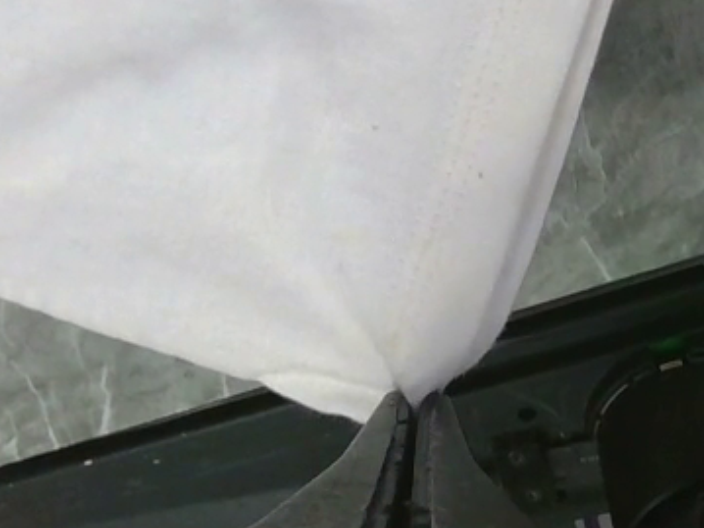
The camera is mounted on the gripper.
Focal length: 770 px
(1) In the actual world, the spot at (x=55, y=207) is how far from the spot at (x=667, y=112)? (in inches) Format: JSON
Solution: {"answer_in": 6.8}
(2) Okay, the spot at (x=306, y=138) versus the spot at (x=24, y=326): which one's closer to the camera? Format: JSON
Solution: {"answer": "spot at (x=306, y=138)"}
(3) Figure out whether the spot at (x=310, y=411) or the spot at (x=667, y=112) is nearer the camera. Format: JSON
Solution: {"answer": "spot at (x=667, y=112)"}
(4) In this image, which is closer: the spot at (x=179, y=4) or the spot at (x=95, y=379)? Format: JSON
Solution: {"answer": "spot at (x=179, y=4)"}
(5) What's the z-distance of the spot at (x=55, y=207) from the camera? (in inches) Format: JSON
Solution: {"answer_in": 8.7}
